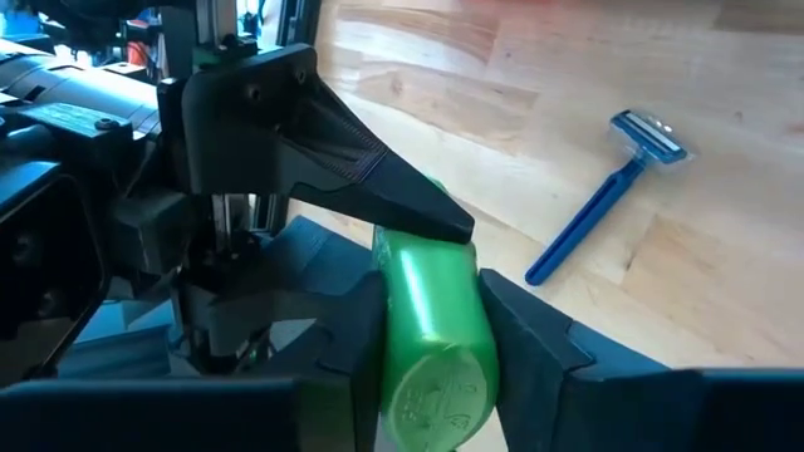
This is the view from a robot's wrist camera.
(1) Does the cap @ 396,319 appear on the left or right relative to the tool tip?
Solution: left
